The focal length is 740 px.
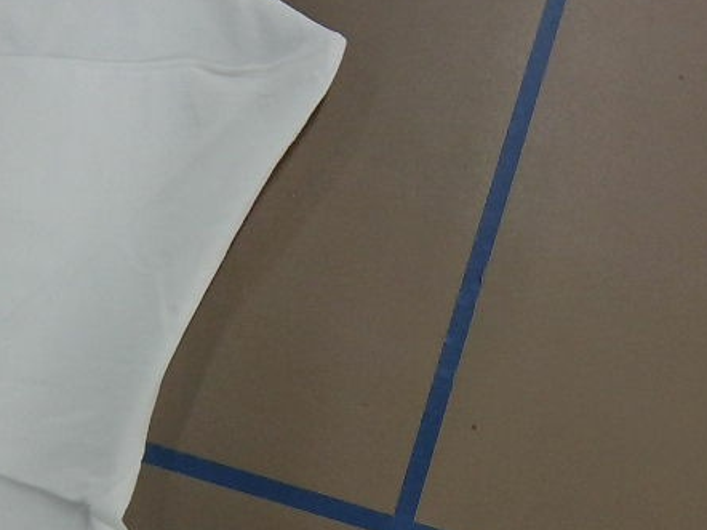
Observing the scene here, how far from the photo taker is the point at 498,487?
0.352 m

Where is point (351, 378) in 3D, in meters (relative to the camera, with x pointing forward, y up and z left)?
(0.360, -0.056, 0.001)

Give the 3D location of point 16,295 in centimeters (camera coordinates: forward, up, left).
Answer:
(36.4, -1.5, 16.4)

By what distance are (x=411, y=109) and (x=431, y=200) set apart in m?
0.049

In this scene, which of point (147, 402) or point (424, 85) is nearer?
point (147, 402)

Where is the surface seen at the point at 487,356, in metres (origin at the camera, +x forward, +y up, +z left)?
(0.363, -0.045, -0.066)

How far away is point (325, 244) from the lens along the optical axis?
1.224ft

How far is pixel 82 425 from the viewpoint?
350mm

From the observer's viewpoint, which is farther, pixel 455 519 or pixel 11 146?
pixel 11 146

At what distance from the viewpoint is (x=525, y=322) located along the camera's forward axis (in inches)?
14.45

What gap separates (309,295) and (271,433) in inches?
2.75

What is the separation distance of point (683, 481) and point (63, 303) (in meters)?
0.316

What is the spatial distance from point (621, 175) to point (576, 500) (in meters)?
0.166

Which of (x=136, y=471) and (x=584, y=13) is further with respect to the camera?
(x=584, y=13)

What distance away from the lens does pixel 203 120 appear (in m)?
0.382

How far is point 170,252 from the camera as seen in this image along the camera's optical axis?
0.368m

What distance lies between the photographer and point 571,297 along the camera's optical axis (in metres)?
0.370

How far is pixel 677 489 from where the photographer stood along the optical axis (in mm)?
352

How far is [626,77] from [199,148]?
225 millimetres

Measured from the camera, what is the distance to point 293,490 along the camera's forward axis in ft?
1.148

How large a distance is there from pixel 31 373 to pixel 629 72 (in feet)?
1.110
